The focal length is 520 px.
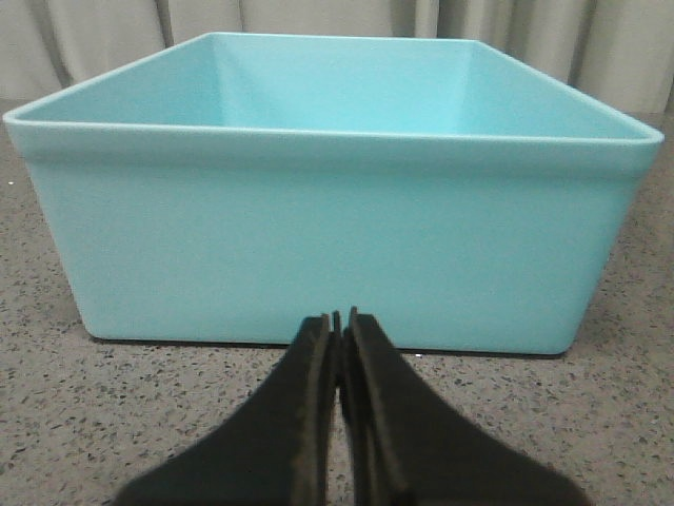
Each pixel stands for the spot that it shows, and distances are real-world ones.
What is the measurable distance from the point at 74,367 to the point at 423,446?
0.20 metres

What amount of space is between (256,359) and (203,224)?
0.07m

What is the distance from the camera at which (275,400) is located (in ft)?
0.26

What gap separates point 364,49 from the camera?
18.22 inches

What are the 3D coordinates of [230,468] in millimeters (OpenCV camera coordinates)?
(-13, 28, 62)

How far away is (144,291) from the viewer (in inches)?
8.57

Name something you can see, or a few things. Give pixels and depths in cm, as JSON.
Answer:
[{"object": "blue box", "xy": [337, 233], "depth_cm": 20.1}]

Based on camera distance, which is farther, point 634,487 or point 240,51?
point 240,51

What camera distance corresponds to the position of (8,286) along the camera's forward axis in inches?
10.84

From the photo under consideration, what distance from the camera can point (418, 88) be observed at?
47.6 centimetres

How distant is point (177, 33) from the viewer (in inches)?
24.10

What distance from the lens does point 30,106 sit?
20.3 cm

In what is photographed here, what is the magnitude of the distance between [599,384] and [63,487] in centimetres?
20.7

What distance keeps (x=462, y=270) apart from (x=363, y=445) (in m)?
0.13

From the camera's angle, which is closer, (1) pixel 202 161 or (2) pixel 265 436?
(2) pixel 265 436

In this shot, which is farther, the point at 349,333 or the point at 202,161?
the point at 202,161

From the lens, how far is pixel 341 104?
485 millimetres

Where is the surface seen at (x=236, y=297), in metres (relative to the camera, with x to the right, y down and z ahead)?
(-0.043, 0.029, 0.218)
